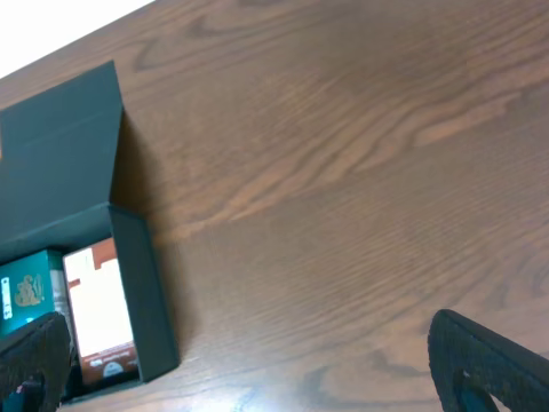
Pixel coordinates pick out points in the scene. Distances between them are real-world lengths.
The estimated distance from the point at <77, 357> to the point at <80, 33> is 44.9 cm.
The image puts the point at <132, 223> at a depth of 40.7 cm.
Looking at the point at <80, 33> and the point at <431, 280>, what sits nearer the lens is the point at <431, 280>.
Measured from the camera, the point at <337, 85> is 44.5 cm away.
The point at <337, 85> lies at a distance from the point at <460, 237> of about 21.5 cm.
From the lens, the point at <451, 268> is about 38.4 cm away.
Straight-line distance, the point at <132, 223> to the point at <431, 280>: 32.3 cm.
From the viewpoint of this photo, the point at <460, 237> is 38.9 cm away.
